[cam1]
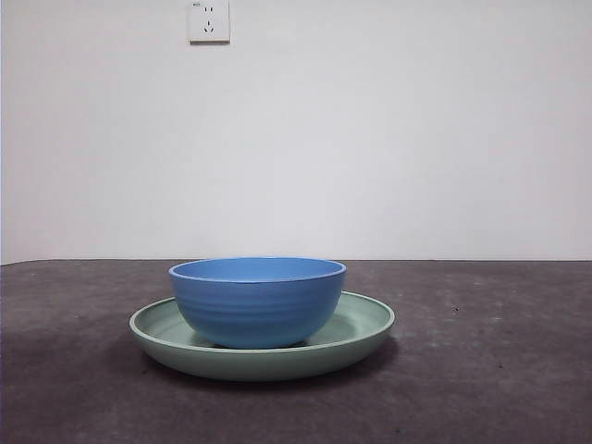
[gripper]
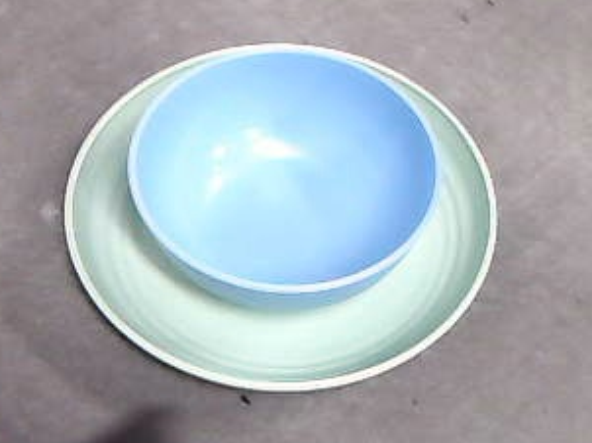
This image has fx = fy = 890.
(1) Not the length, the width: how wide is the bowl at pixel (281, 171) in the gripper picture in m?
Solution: 0.136 m
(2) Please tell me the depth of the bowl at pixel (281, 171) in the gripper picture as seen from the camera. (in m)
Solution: 0.453 m
